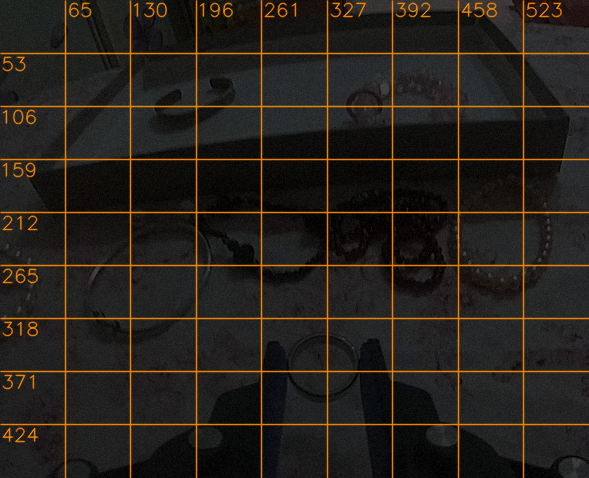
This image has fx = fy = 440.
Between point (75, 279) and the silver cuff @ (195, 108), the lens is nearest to point (75, 279).
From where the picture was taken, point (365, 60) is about 0.345 m away.
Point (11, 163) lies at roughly 0.366 m from the camera.
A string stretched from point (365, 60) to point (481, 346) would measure 0.276 m.
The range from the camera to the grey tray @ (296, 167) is 0.223 m.
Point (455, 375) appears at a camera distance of 0.141 m.
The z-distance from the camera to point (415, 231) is 0.190 m.
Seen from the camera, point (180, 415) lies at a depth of 0.151 m.
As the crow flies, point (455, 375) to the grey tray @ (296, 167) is 0.130 m.
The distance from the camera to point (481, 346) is 0.146 m.
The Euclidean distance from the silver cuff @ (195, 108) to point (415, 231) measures 0.199 m.
